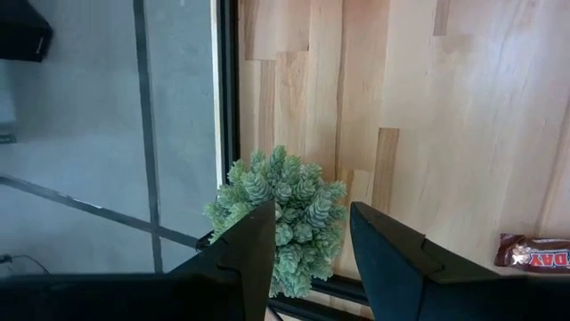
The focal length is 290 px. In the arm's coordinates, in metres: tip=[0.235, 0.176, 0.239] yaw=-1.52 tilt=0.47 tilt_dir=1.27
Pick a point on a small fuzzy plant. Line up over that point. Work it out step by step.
Small fuzzy plant: at (281, 179)
Going straight down, the gripper lands at: (389, 142)
Gap right in the image ≈ -0.090 m
Gap up in the image ≈ -0.030 m
Image right, in the arm's axes = (cos(yaw), sin(yaw)) = (cos(-1.52), sin(-1.52)) = (0.051, -0.999)
Image up, in the arm's axes = (-sin(yaw), cos(yaw)) = (0.999, 0.051)
Move = gap right × image right + gap up × image up = -0.090 × (0.051, -0.999) + (-0.030) × (0.999, 0.051) = (-0.035, 0.088) m
Goal = tip + move = (0.235, 0.176) + (-0.035, 0.088) = (0.200, 0.264) m
Length of the move = √((-0.035)² + 0.088²) = 0.095 m
Lined up to begin with (within 0.02 m)? 0.095 ≥ 0.02, so no
